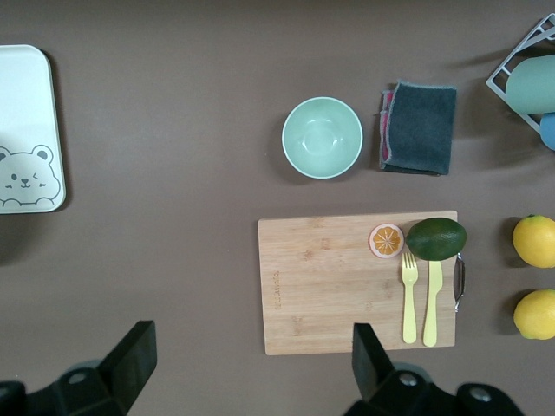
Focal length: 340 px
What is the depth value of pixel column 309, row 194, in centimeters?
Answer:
56.3 centimeters
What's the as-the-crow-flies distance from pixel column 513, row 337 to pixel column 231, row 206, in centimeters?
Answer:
54.6 centimeters
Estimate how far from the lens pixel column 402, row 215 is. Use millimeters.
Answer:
552 millimeters
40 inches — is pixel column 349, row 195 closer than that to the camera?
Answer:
Yes
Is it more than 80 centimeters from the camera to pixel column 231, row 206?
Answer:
No
